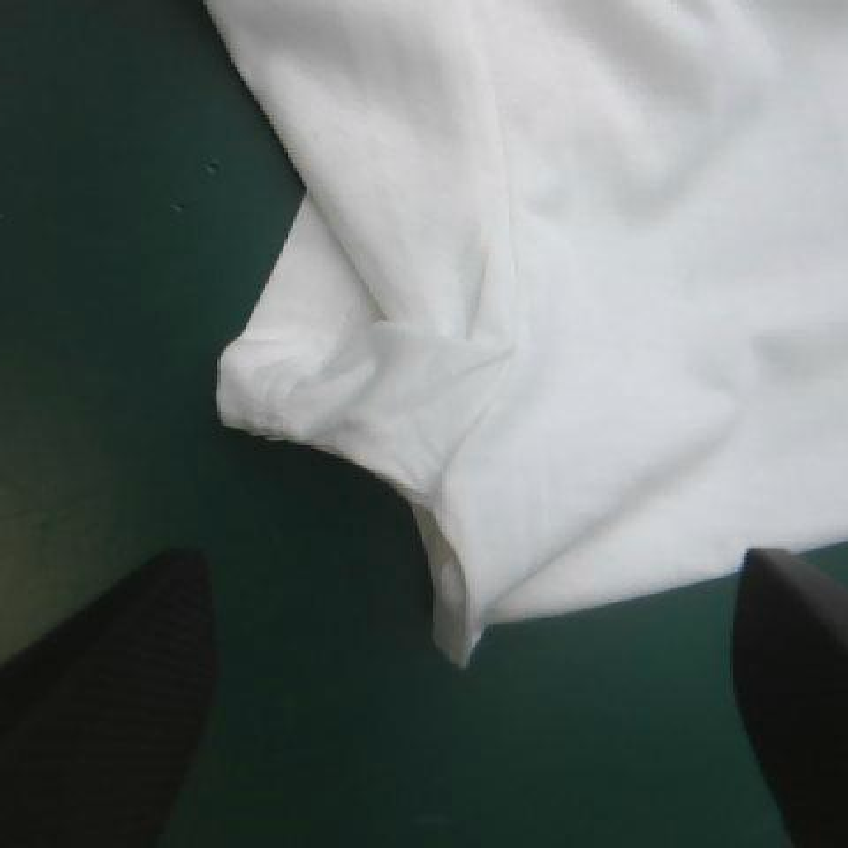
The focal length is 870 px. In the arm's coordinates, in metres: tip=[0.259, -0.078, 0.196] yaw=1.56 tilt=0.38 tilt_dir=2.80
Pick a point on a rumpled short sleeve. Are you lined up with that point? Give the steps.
Rumpled short sleeve: pixel (359, 378)
Spot straight below the gripper: (437, 520)
Error right in the picture ≈ -0.016 m
Error up in the picture ≈ 0.033 m
Picture right, in the arm's axes = (cos(yaw), sin(yaw)) = (cos(1.56), sin(1.56)) = (0.011, 1.000)
Picture up, in the arm's axes = (-sin(yaw), cos(yaw)) = (-1.000, 0.011)
Move = error right × picture right + error up × picture up = -0.016 × (0.011, 1.000) + 0.033 × (-1.000, 0.011) = (-0.033, -0.016) m
Goal = tip + move = (0.259, -0.078) + (-0.033, -0.016) = (0.226, -0.094) m
Length of the move = √((-0.033)² + (-0.016)²) = 0.037 m
Lined up (within 0.02 m)? 0.037 ≥ 0.02, so no
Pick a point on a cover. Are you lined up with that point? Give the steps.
Cover: pixel (393, 398)
Spot straight below the gripper: (437, 520)
Error right in the picture ≈ -0.008 m
Error up in the picture ≈ 0.028 m
Picture right, in the arm's axes = (cos(yaw), sin(yaw)) = (cos(1.56), sin(1.56)) = (0.011, 1.000)
Picture up, in the arm's axes = (-sin(yaw), cos(yaw)) = (-1.000, 0.011)
Move = error right × picture right + error up × picture up = -0.008 × (0.011, 1.000) + 0.028 × (-1.000, 0.011) = (-0.028, -0.008) m
Goal = tip + move = (0.259, -0.078) + (-0.028, -0.008) = (0.231, -0.086) m
Length of the move = √((-0.028)² + (-0.008)²) = 0.029 m
Lined up (within 0.02 m)? 0.029 ≥ 0.02, so no
